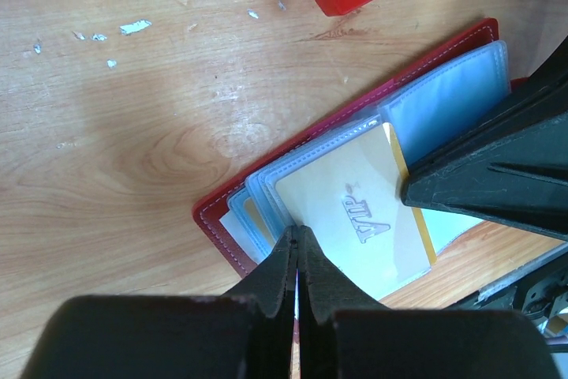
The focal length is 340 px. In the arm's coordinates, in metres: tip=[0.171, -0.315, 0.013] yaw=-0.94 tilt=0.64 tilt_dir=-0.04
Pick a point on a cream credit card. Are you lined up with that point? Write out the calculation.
Cream credit card: pixel (338, 193)
Where the gripper would land if lowered vertically: (286, 222)
Offset right in the image ≈ 0.017 m
Offset up in the image ≈ 0.017 m
Image right, in the arm's axes = (cos(yaw), sin(yaw)) = (cos(-0.94), sin(-0.94)) = (0.590, -0.808)
Image up, in the arm's axes = (-sin(yaw), cos(yaw)) = (0.808, 0.590)
Move = offset right × image right + offset up × image up = 0.017 × (0.590, -0.808) + 0.017 × (0.808, 0.590) = (0.024, -0.004) m
Goal = tip + move = (0.171, -0.315) + (0.024, -0.004) = (0.195, -0.319) m
Length of the move = √(0.024² + (-0.004)²) = 0.024 m
Lined up (within 0.02 m)? 0.024 ≥ 0.02, so no
